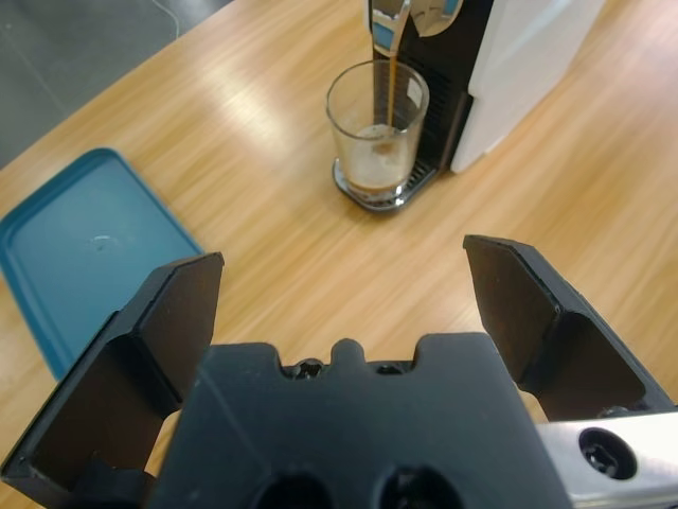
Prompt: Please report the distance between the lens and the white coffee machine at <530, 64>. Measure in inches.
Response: 9.2 inches.

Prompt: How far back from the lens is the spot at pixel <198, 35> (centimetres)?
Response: It's 42.0 centimetres away.

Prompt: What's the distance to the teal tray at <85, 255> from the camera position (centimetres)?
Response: Roughly 32.3 centimetres from the viewpoint.

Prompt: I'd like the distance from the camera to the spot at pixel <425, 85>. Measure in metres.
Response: The spot at pixel <425, 85> sits about 0.217 metres away.

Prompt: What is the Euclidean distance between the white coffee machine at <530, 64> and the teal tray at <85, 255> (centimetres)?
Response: That's roughly 44.0 centimetres.

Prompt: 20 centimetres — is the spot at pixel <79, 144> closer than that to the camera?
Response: no

